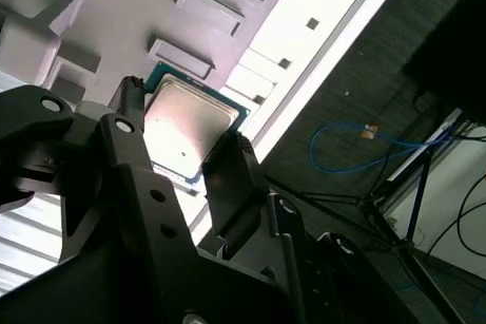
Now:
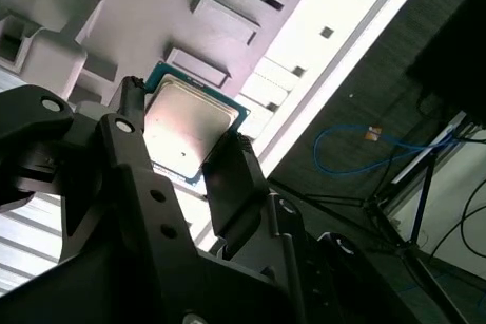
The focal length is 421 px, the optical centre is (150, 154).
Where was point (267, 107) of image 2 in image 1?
[253, 99]
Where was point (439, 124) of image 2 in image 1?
[435, 121]
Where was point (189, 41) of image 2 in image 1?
[172, 32]
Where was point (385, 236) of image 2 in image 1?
[381, 235]
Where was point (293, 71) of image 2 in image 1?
[279, 63]
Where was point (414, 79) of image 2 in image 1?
[410, 77]
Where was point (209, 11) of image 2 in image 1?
[192, 1]
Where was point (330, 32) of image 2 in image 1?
[316, 23]
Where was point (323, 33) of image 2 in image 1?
[309, 24]
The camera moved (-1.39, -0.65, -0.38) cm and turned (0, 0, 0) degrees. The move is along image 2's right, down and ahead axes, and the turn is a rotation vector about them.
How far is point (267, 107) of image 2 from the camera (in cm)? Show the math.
In image 1: (253, 99)
Lens distortion: small
Without the rotation = (253, 99) rotated by (0, 0, 0) degrees = (253, 99)
Shift in x = 253 - 267 = -14 px
Pixels from centre = 253 - 150 = 103 px
Depth = (focal length × move right - pixels from centre × move ahead) / shift = (421 × (-1.39) - 103 × (-0.38)) / (-14) = (-585.19 - (-39.14)) / (-14) = -546.05 / (-14) = 39.0 cm
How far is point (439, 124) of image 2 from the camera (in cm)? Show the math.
In image 1: (435, 121)
Lens distortion: small
Without the rotation = (435, 121) rotated by (0, 0, 0) degrees = (435, 121)
Shift in x = 435 - 439 = -4 px, too small to triangulate
Estimated depth ≈ 132.1 cm
